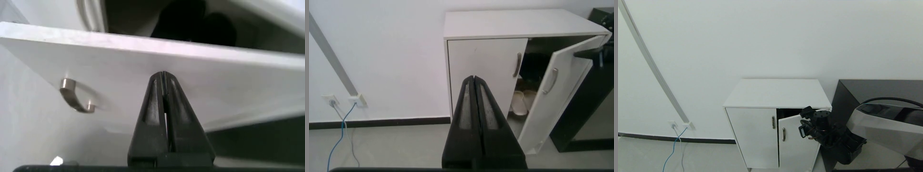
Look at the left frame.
Distance from the surface at (79, 119) to the surface at (41, 85)? Tell me briefly.
=> From the surface at (41, 85) to the surface at (79, 119) it is 293 millimetres.
How far away from the viewer does the surface at (81, 122) sit? Tell me briefly.
=> The surface at (81, 122) is at a depth of 834 millimetres.
Give an estimate of the distance between the surface at (81, 122) and the surface at (80, 122). Tell me briefly.
=> The estimated distance from the surface at (80, 122) to the surface at (81, 122) is 5 millimetres.
How far away does the surface at (80, 122) sit from the point where this was shot? Tell me briefly.
=> The range from the camera to the surface at (80, 122) is 834 millimetres.
In this picture, how far from the camera is the surface at (79, 119)? Tell me briefly.
=> Measured from the camera, the surface at (79, 119) is 831 millimetres away.
Please tell me the depth of the surface at (41, 85) as seen from the camera. Tell me briefly.
=> The surface at (41, 85) appears at a camera distance of 861 millimetres.
